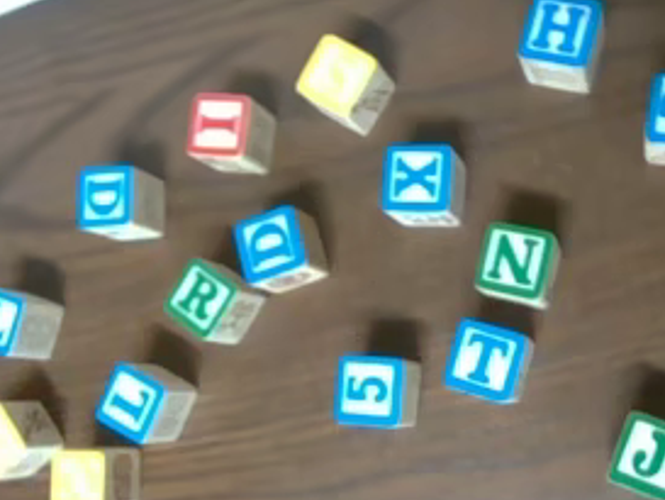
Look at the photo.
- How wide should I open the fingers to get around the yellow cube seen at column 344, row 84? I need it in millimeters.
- Maybe 41 millimeters.
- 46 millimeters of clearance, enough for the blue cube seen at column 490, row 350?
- Yep
